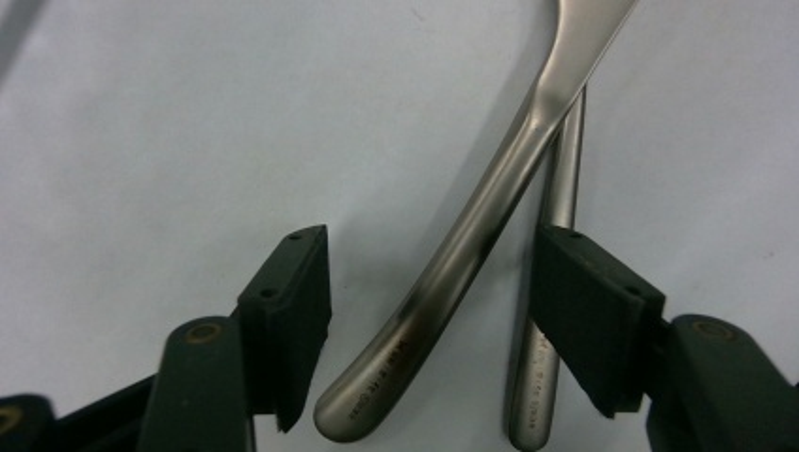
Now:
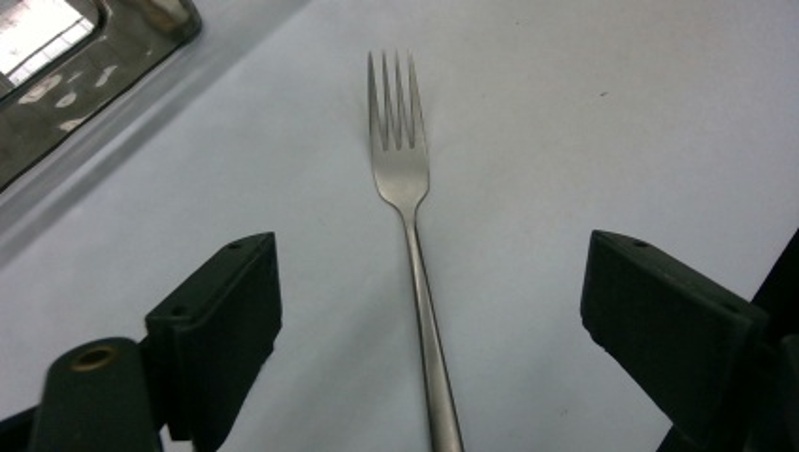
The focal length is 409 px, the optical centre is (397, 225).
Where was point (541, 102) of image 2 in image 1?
out of view
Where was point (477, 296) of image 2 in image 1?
[661, 104]
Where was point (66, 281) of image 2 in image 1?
[69, 149]
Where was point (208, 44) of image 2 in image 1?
out of view
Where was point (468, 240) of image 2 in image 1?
[650, 14]
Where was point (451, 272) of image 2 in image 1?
[622, 70]
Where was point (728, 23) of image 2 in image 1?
out of view
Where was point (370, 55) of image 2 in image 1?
out of view
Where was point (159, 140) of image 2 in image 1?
out of view
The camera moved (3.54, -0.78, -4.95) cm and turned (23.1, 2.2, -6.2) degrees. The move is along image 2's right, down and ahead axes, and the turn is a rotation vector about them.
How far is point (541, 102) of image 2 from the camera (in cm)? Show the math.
Same point in image 1: out of view, so can't triangulate
Estimated depth ≈ 18.7 cm
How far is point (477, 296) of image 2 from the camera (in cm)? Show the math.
Same point in image 1: (661, 104)
Lens distortion: small
With the camera's turn undone = (661, 104) rotated by (-23.1, -2.2, 6.2) degrees = (636, 300)
Parallax in x = 636 - 477 = 159 px
Pixels from centre = 636 - 397 = 239 px
Depth = (focal length * move right - pixels from centre * move ahead) / parallax = (409 * 3.54 - 239 * (-4.95)) / 159 = (1447.86 - (-1183.05)) / 159 = 2630.91 / 159 = 16.5 cm
